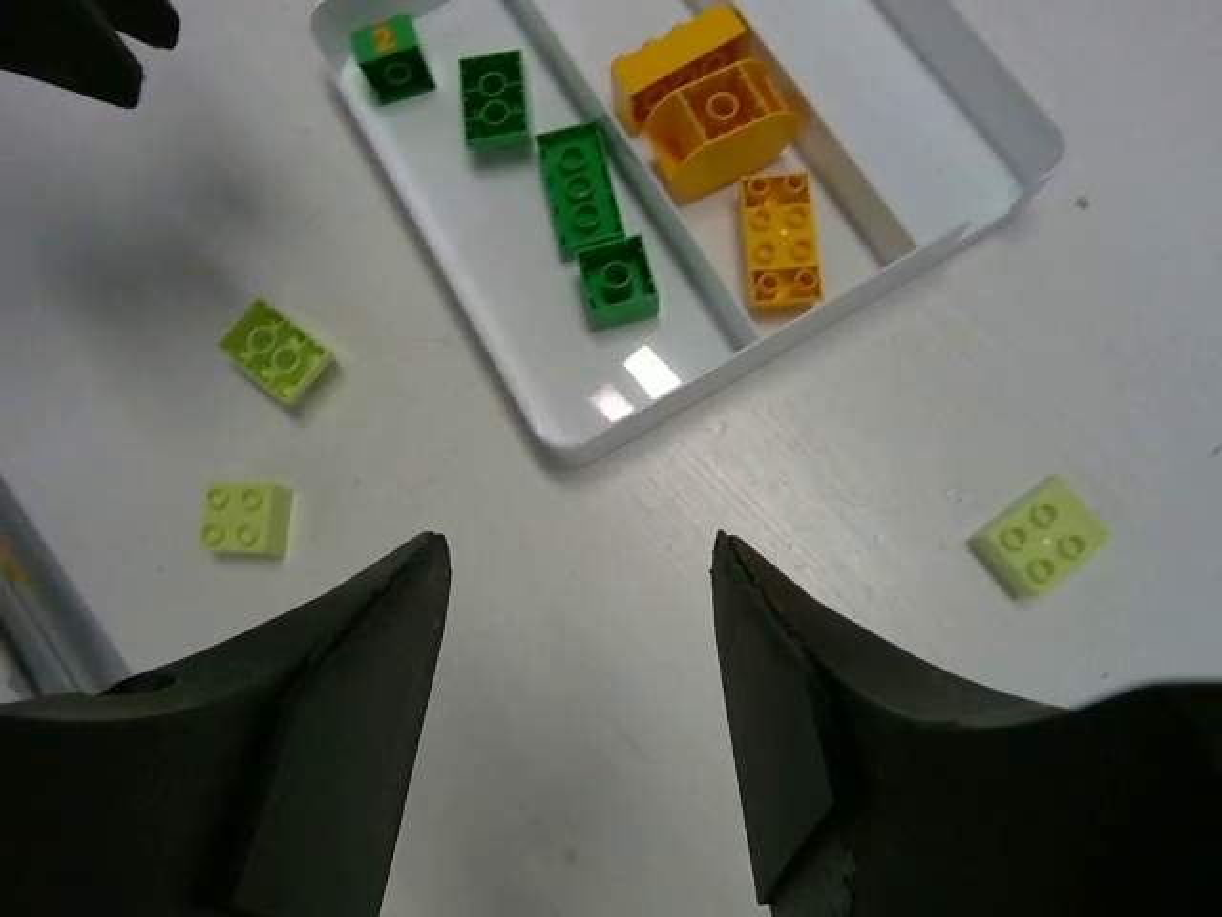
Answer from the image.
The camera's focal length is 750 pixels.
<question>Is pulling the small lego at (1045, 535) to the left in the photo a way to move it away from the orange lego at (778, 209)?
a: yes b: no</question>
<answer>b</answer>
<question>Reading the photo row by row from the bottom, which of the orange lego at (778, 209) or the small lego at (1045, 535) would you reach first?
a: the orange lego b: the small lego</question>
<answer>b</answer>
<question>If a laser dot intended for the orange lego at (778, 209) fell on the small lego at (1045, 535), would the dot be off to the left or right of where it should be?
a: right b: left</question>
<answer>a</answer>
